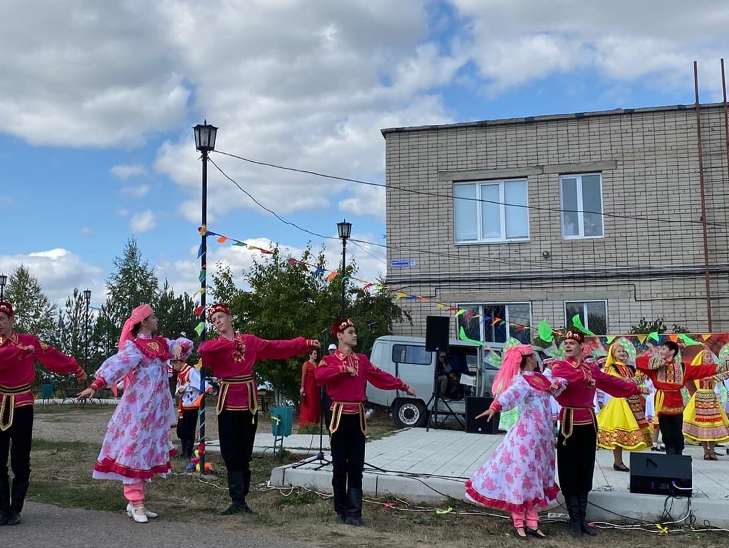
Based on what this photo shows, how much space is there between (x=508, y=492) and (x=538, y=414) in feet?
2.52

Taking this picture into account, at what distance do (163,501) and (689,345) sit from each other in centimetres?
866

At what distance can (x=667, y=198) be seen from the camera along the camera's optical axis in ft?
72.4

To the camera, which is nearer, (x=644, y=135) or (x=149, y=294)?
(x=644, y=135)

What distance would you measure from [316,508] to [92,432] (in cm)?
1233

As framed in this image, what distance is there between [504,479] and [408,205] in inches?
611

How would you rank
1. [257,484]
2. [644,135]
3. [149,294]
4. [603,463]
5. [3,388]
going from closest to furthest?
[3,388], [257,484], [603,463], [644,135], [149,294]

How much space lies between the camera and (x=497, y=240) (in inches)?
905

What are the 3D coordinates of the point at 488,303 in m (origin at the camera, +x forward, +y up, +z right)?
(22.99, -0.74, 3.08)

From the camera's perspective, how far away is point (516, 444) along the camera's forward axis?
27.7 feet

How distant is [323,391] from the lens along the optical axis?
9555mm

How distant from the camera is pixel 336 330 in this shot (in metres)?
8.81

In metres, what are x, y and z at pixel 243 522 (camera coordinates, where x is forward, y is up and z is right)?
(8.41, -2.32, -1.14)

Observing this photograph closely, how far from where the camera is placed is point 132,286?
196ft

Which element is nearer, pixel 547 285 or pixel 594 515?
pixel 594 515

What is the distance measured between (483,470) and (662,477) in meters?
1.78

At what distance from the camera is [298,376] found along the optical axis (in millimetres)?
23600

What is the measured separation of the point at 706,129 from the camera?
22005 mm

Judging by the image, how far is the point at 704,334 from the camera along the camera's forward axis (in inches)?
716

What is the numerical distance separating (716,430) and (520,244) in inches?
376

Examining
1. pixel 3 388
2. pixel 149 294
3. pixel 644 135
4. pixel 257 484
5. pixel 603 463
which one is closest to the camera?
pixel 3 388

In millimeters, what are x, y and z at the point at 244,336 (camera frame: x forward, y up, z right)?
(9245, -649, -1244)

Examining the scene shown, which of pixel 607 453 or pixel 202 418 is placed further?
pixel 607 453
